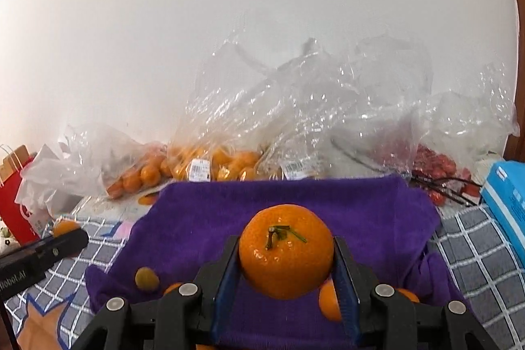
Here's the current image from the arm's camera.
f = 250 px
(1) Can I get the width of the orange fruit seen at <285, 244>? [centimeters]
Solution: 4.0 centimeters
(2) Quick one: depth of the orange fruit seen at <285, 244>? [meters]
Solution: 0.097 meters
